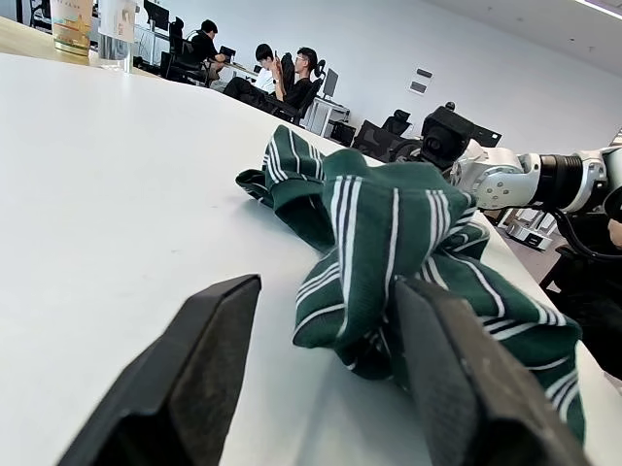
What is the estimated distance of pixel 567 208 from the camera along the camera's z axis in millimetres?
341

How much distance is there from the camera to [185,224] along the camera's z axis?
0.19 m

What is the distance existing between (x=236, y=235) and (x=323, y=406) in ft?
0.42

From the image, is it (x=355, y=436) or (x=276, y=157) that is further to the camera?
(x=276, y=157)

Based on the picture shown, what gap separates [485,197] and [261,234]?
0.897 feet

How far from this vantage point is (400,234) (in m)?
0.10

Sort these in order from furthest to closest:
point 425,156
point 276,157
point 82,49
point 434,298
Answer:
point 82,49 → point 425,156 → point 276,157 → point 434,298

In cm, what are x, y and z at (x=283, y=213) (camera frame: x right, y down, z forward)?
(-2.8, -3.2, 22.9)

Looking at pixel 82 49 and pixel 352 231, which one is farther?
pixel 82 49

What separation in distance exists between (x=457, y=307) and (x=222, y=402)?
0.196ft

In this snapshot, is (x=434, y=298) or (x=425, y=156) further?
(x=425, y=156)

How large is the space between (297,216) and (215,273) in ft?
0.29

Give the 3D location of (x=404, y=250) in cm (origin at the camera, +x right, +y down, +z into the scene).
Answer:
(2.9, -0.1, 9.9)

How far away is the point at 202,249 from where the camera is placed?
176 mm

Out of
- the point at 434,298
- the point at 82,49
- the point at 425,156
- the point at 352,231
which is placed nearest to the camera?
the point at 434,298

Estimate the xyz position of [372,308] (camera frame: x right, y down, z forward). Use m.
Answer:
(0.017, 0.018, 0.094)

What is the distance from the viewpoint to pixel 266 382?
0.11 m

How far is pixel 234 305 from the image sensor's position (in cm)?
7.7

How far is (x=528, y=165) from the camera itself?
1.091 ft

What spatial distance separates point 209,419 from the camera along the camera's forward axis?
64mm

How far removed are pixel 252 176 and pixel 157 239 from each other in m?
0.10

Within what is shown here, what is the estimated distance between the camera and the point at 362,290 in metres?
0.10

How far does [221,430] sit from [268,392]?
41 mm
